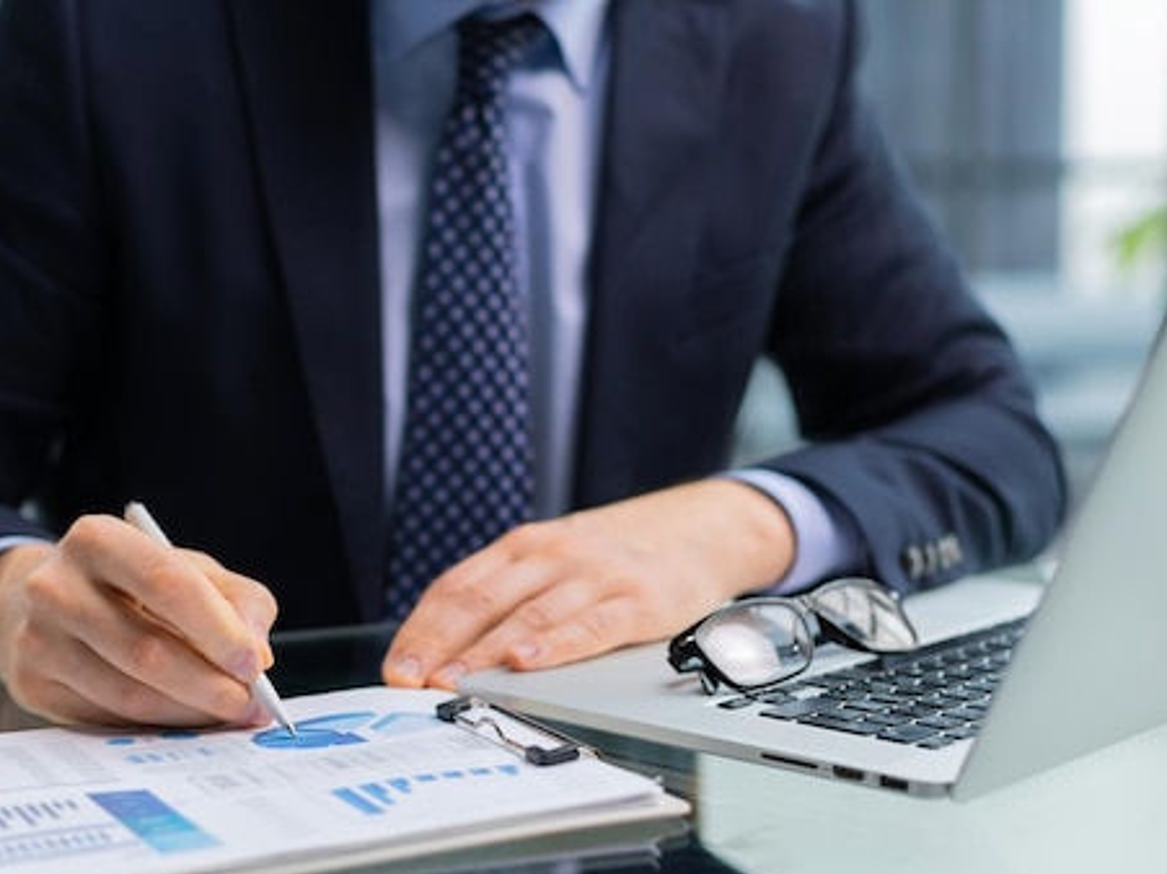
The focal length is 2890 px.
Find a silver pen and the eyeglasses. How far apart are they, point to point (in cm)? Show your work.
Silver pen: pixel (262, 678), depth ≈ 100.9 cm
Eyeglasses: pixel (790, 634), depth ≈ 107.4 cm
Difference across the image ≈ 19.2 cm
Depth difference = 107.4 - 100.9 = 6.5 cm
Total distance = sqrt(difference across the image^2 + depth difference^2) = sqrt(19.2^2 + 6.5^2) = 20.3 cm
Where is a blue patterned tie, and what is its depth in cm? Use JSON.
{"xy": [464, 337], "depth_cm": 142.5}
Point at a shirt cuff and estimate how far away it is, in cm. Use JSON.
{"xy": [808, 531], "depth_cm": 128.4}
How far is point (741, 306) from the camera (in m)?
1.523
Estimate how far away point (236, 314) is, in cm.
142.1
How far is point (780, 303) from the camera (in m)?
1.589
